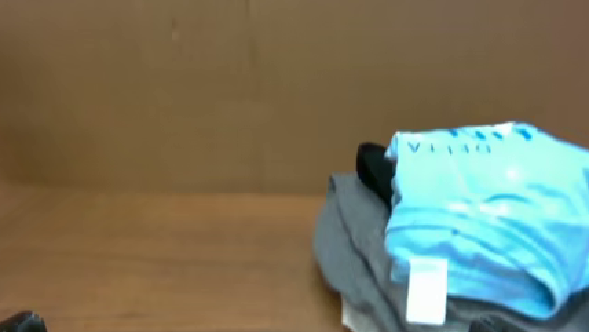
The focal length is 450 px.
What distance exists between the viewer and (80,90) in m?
0.616

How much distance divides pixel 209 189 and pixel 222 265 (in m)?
0.178

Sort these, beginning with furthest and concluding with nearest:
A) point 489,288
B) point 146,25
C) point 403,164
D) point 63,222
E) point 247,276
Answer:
point 63,222 → point 146,25 → point 247,276 → point 403,164 → point 489,288

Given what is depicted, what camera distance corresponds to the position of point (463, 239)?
14.07 inches

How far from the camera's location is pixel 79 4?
0.553 metres

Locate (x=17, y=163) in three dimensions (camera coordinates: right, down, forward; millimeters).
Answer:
(-459, -5, 699)

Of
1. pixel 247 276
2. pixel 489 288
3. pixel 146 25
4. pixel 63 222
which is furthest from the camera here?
pixel 63 222

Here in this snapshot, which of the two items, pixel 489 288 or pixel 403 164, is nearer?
pixel 489 288

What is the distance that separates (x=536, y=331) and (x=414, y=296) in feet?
0.318

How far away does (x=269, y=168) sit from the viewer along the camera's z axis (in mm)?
661

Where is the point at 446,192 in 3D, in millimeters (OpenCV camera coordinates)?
(123, 22, 376)

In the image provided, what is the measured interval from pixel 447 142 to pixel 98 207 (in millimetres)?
497

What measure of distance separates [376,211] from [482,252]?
140mm

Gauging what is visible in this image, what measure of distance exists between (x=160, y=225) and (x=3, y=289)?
0.203 metres

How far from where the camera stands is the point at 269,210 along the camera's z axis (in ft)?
2.077

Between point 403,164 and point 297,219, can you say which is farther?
point 297,219

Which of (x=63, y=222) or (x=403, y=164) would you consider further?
(x=63, y=222)

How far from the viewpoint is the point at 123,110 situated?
0.629 meters

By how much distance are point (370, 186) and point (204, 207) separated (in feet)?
0.838

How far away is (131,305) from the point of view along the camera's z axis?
0.475 metres

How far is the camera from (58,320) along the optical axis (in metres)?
0.457

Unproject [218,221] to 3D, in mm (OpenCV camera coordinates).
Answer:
(-106, 76, 611)

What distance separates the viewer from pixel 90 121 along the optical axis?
0.643 m
